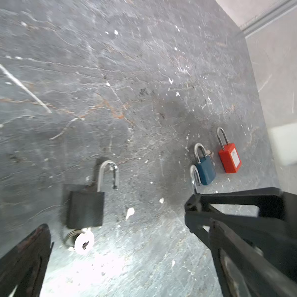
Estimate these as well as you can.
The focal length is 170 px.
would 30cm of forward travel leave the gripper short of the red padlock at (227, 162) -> No.
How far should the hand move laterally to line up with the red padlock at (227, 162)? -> 19.3cm to the right.
